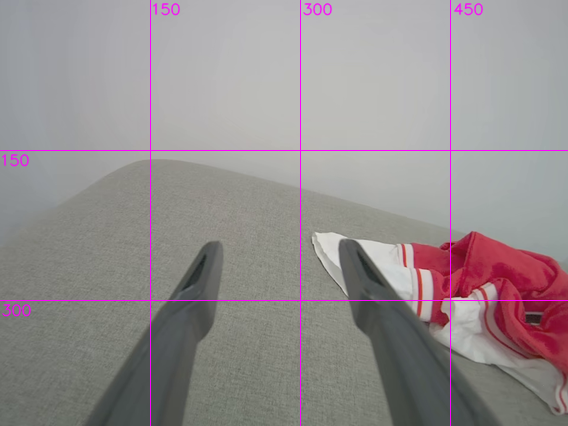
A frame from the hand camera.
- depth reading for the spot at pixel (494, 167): 0.64 m
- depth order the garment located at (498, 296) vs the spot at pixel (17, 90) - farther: The spot at pixel (17, 90)
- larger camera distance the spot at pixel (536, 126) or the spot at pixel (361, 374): The spot at pixel (536, 126)
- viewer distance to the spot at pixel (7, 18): 0.57 m
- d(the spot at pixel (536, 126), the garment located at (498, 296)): 0.52 m
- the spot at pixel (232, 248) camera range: 0.33 m
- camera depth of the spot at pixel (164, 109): 0.65 m
